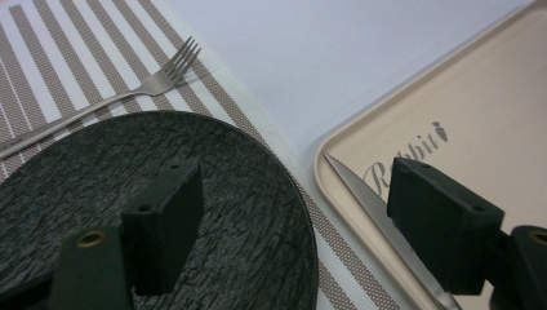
Q: What is the true 3D distance from the point at (188, 63) to the point at (434, 111)? I need it in cm.
A: 23.0
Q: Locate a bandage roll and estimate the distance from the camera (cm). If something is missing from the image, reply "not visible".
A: not visible
Q: I need to know which of the point at (332, 279) and the point at (361, 102) is farther from the camera.
A: point at (361, 102)
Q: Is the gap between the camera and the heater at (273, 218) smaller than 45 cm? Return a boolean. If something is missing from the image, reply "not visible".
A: not visible
Q: how far away is the point at (35, 206) from the fork at (159, 84)
I need it in cm. If something is missing from the image, reply "not visible".
A: 12.9
